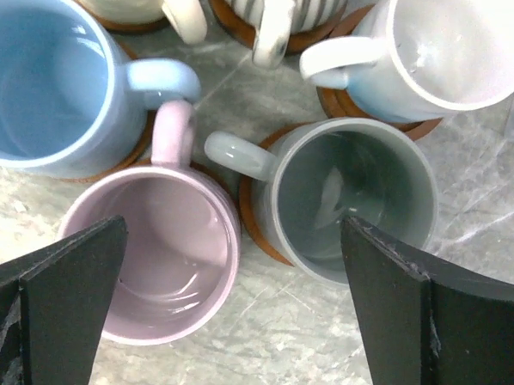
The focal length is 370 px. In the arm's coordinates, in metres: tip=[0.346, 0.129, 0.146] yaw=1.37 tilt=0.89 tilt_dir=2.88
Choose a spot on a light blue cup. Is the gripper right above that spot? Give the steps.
Light blue cup: pixel (36, 94)
Going straight down, the gripper lands at: (228, 205)
Error right in the image ≈ -0.133 m
Error up in the image ≈ 0.077 m
Image right, in the arm's axes = (cos(yaw), sin(yaw)) = (cos(1.37), sin(1.37)) = (0.199, 0.980)
Image up, in the arm's axes = (-sin(yaw), cos(yaw)) = (-0.980, 0.199)
Move = error right * image right + error up * image up = -0.133 * (0.199, 0.980) + 0.077 * (-0.980, 0.199) = (-0.102, -0.115) m
New position = tip + move = (0.346, 0.129) + (-0.102, -0.115) = (0.244, 0.014) m
Distance to move = sqrt((-0.102)^2 + (-0.115)^2) = 0.154 m
Lined up (within 0.02 m)? 0.154 >= 0.02, so no
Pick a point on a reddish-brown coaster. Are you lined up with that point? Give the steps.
Reddish-brown coaster: pixel (236, 27)
Going straight down, the gripper lands at: (228, 205)
Error right in the image ≈ 0.005 m
Error up in the image ≈ 0.129 m
Image right, in the arm's axes = (cos(yaw), sin(yaw)) = (cos(1.37), sin(1.37)) = (0.199, 0.980)
Image up, in the arm's axes = (-sin(yaw), cos(yaw)) = (-0.980, 0.199)
Move = error right * image right + error up * image up = 0.005 * (0.199, 0.980) + 0.129 * (-0.980, 0.199) = (-0.125, 0.031) m
New position = tip + move = (0.346, 0.129) + (-0.125, 0.031) = (0.221, 0.160) m
Distance to move = sqrt((-0.125)^2 + 0.031^2) = 0.129 m
Lined up (within 0.02 m)? 0.129 >= 0.02, so no
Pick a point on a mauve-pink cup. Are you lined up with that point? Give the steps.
Mauve-pink cup: pixel (175, 208)
Going straight down, the gripper lands at: (228, 205)
Error right in the image ≈ -0.037 m
Error up in the image ≈ -0.002 m
Image right, in the arm's axes = (cos(yaw), sin(yaw)) = (cos(1.37), sin(1.37)) = (0.199, 0.980)
Image up, in the arm's axes = (-sin(yaw), cos(yaw)) = (-0.980, 0.199)
Move = error right * image right + error up * image up = -0.037 * (0.199, 0.980) + (-0.002) * (-0.980, 0.199) = (-0.005, -0.037) m
New position = tip + move = (0.346, 0.129) + (-0.005, -0.037) = (0.341, 0.092) m
Distance to move = sqrt((-0.005)^2 + (-0.037)^2) = 0.037 m
Lined up (within 0.02 m)? 0.037 >= 0.02, so no
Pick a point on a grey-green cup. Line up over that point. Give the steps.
Grey-green cup: pixel (343, 168)
Going straight down, the gripper lands at: (228, 205)
Error right in the image ≈ 0.087 m
Error up in the image ≈ 0.027 m
Image right, in the arm's axes = (cos(yaw), sin(yaw)) = (cos(1.37), sin(1.37)) = (0.199, 0.980)
Image up, in the arm's axes = (-sin(yaw), cos(yaw)) = (-0.980, 0.199)
Move = error right * image right + error up * image up = 0.087 * (0.199, 0.980) + 0.027 * (-0.980, 0.199) = (-0.009, 0.091) m
New position = tip + move = (0.346, 0.129) + (-0.009, 0.091) = (0.337, 0.220) m
Distance to move = sqrt((-0.009)^2 + 0.091^2) = 0.091 m
Lined up already (within 0.02 m)? 0.091 >= 0.02, so no
